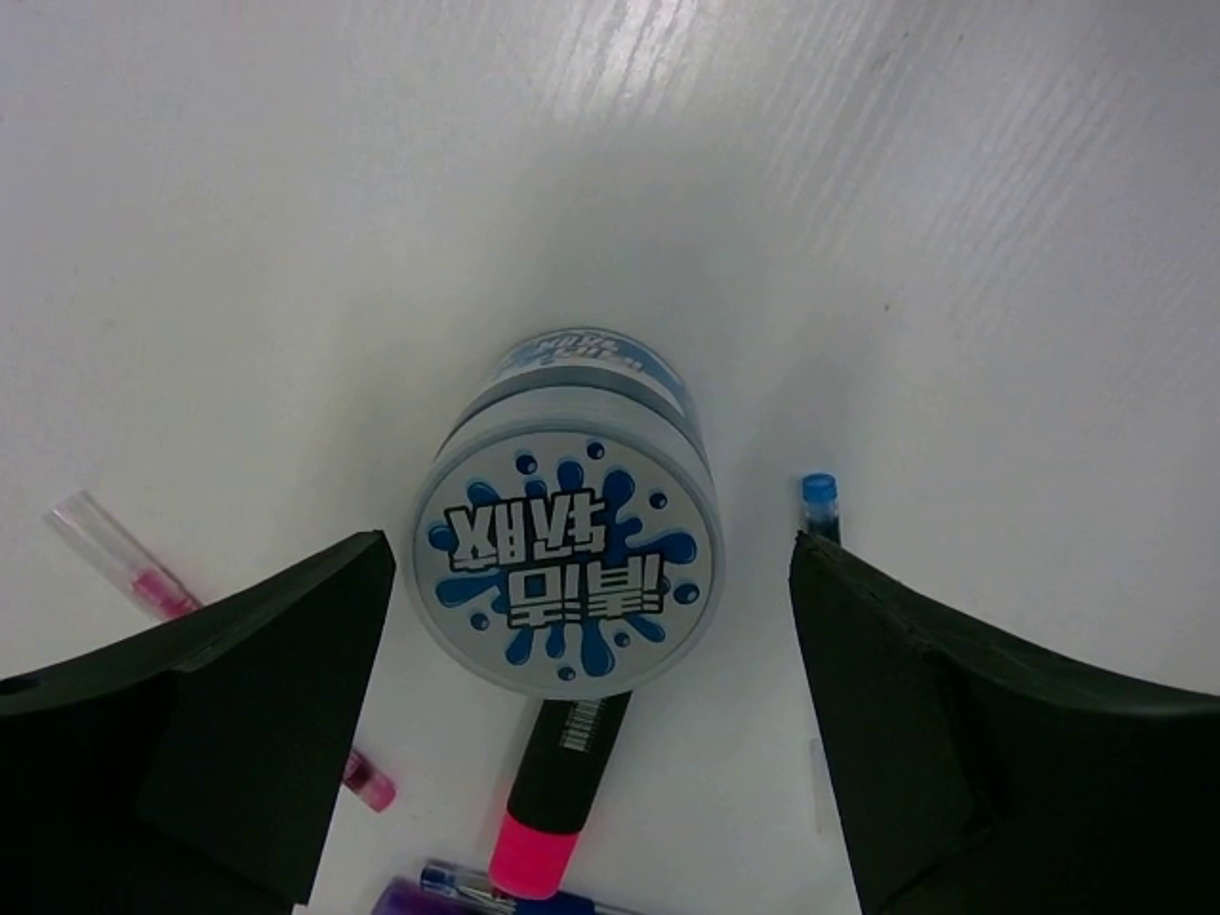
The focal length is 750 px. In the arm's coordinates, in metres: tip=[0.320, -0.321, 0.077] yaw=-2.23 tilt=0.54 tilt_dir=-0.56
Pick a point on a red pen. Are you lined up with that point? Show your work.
Red pen: pixel (136, 570)
Where the gripper would land: (583, 551)
Error right in the image ~ -0.146 m
Error up in the image ~ -0.041 m
Image right, in the arm's axes = (cos(yaw), sin(yaw)) = (cos(-2.23), sin(-2.23)) = (-0.612, -0.790)
Image up, in the arm's axes = (-sin(yaw), cos(yaw)) = (0.790, -0.612)
Move = error right * image right + error up * image up = -0.146 * (-0.612, -0.790) + (-0.041) * (0.790, -0.612) = (0.057, 0.140) m
New position = tip + move = (0.320, -0.321) + (0.057, 0.140) = (0.377, -0.181) m
Distance to move = sqrt(0.057**2 + 0.140**2) = 0.151 m
Lined up (within 0.02 m)? 0.151 >= 0.02, so no
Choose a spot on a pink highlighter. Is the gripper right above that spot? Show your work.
Pink highlighter: pixel (553, 803)
Where the gripper would land: (583, 551)
Error right in the image ~ -0.017 m
Error up in the image ~ -0.118 m
Image right, in the arm's axes = (cos(yaw), sin(yaw)) = (cos(-2.23), sin(-2.23)) = (-0.612, -0.790)
Image up, in the arm's axes = (-sin(yaw), cos(yaw)) = (0.790, -0.612)
Move = error right * image right + error up * image up = -0.017 * (-0.612, -0.790) + (-0.118) * (0.790, -0.612) = (-0.083, 0.086) m
New position = tip + move = (0.320, -0.321) + (-0.083, 0.086) = (0.237, -0.235) m
Distance to move = sqrt((-0.083)**2 + 0.086**2) = 0.120 m
Lined up (within 0.02 m)? 0.120 >= 0.02, so no
